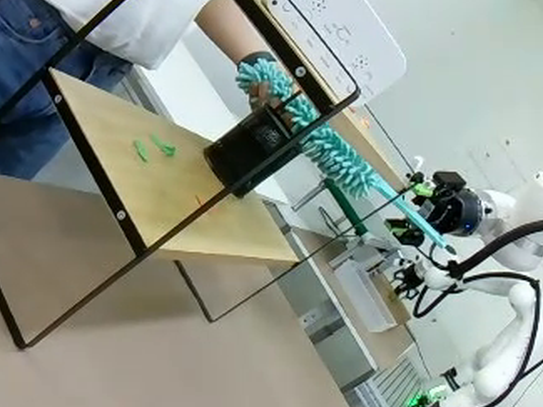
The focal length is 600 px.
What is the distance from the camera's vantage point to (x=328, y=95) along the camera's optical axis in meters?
0.424

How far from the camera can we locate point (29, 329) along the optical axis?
0.539 m

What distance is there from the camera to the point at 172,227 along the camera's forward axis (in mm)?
477

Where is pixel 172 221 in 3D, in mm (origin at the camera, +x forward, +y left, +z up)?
(529, 87, -15)

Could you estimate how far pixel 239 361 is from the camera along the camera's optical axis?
2.948 ft

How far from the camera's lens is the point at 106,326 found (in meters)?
0.656

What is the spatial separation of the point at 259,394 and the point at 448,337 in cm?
257.8

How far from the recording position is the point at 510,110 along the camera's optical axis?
3.309m

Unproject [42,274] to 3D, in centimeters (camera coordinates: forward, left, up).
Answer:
(61.5, 24.7, -7.3)

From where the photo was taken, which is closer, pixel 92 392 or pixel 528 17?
pixel 92 392

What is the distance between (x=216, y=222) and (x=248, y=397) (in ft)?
1.124

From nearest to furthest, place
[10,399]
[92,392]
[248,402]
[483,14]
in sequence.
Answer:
1. [10,399]
2. [92,392]
3. [248,402]
4. [483,14]

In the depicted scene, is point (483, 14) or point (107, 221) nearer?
point (107, 221)

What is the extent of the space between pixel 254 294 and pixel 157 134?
1.787ft

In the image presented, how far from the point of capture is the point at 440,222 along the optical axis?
96.3 cm

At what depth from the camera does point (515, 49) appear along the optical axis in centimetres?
333.8

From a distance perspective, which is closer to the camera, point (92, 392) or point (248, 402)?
point (92, 392)

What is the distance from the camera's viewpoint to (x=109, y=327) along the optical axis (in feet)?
2.171

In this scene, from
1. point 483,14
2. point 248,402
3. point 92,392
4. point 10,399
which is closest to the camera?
point 10,399

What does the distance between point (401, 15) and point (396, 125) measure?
887 mm

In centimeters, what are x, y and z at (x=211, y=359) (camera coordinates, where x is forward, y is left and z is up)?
(82.5, 8.4, -21.9)

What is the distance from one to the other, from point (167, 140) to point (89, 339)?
0.773 ft

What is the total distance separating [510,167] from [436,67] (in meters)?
0.750
